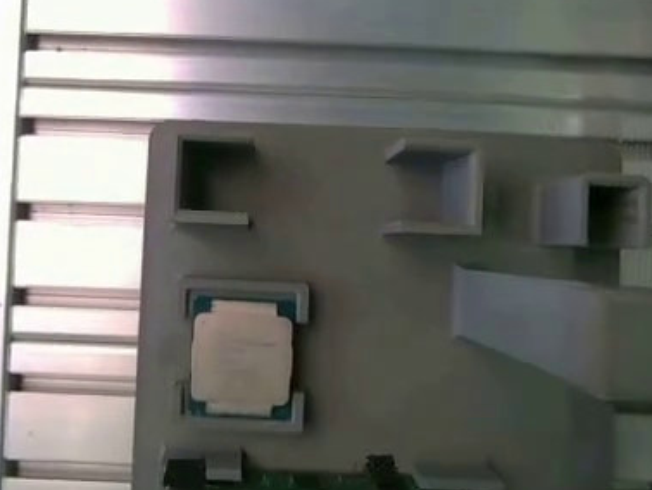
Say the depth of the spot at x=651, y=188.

Roughly 11.4 in

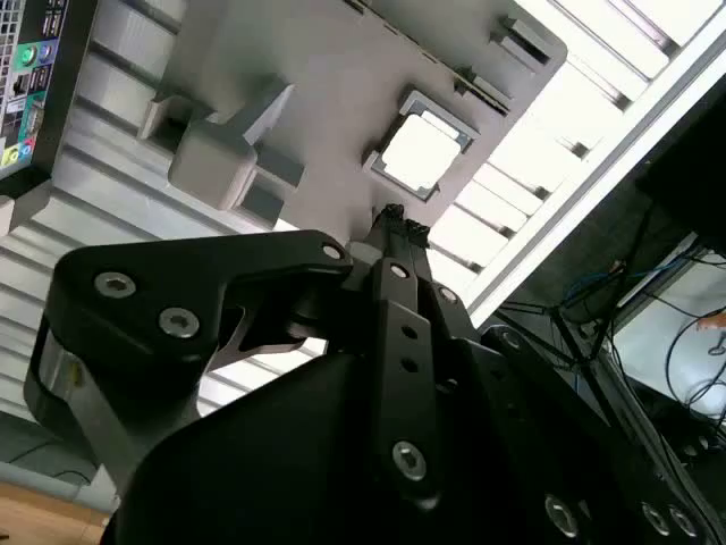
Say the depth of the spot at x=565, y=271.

Roughly 54.3 in

